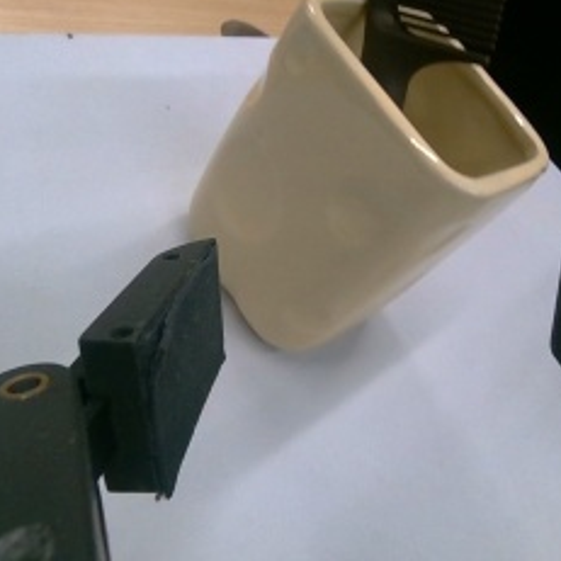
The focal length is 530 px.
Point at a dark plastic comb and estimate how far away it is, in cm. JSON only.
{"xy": [433, 15], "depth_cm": 17.1}
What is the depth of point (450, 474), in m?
0.23
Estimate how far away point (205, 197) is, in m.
0.21
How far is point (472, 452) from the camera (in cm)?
24.8
